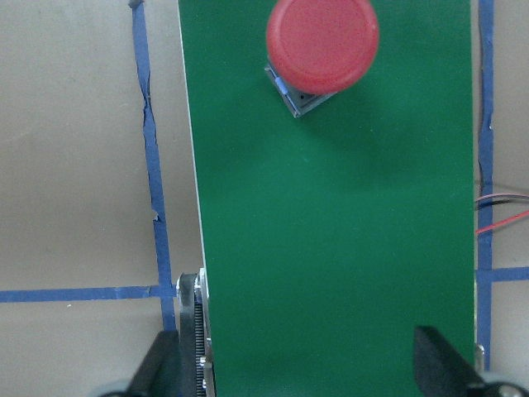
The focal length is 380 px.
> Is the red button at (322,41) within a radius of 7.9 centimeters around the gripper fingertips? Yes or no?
No
